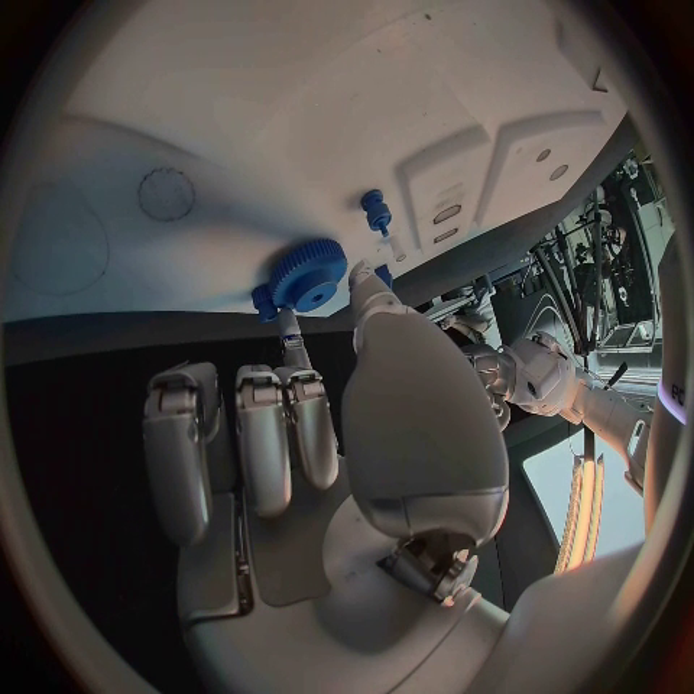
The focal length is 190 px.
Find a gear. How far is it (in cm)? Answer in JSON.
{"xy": [308, 272], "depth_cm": 12.4}
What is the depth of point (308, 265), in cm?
11.9
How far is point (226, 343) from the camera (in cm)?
23.4
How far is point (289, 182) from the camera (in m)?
0.072
